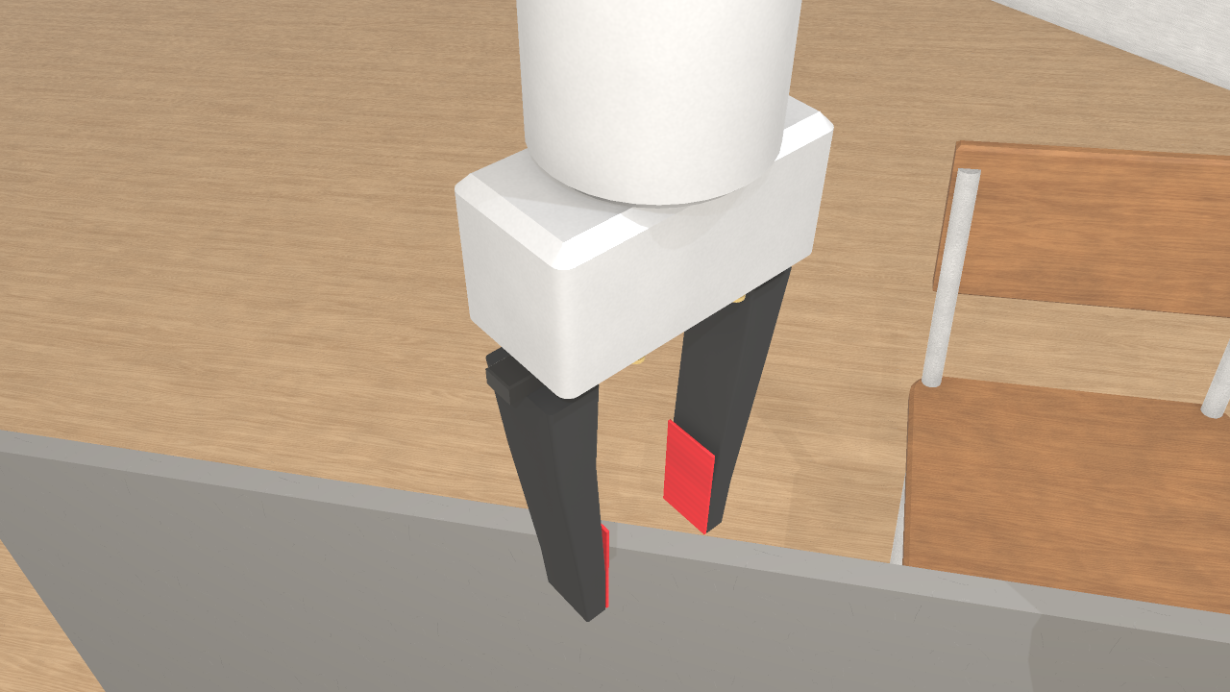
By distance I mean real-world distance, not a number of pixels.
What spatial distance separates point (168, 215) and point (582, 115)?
3031mm

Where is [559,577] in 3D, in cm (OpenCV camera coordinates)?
(-1.7, 7.0, 31.0)

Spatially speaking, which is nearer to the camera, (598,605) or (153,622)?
(598,605)

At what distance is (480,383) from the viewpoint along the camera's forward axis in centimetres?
227.8

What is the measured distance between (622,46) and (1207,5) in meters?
3.528

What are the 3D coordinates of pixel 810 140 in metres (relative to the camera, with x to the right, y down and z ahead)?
(0.045, -0.047, 0.233)

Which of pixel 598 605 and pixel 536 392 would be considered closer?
pixel 536 392

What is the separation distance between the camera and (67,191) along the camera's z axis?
10.072 feet

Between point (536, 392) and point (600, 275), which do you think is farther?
point (536, 392)

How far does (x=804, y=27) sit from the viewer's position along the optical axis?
366.4 cm

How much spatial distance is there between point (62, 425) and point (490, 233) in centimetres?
237.5

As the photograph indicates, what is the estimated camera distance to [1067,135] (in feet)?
9.695

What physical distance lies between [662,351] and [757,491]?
46.9cm

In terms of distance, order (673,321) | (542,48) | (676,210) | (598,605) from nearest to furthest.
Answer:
1. (542,48)
2. (676,210)
3. (673,321)
4. (598,605)

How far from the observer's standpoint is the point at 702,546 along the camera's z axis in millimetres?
637

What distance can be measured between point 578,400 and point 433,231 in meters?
2.602

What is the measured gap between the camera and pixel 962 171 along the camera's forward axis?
1.283 metres

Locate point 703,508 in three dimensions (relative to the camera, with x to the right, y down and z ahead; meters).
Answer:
(0.029, 0.053, 0.329)

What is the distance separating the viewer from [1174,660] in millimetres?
582

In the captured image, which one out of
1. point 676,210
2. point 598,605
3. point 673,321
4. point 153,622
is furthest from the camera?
point 153,622

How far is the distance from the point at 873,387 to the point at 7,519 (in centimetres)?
172.6

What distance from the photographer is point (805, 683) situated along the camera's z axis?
0.685 m

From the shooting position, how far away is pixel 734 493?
198.0 cm
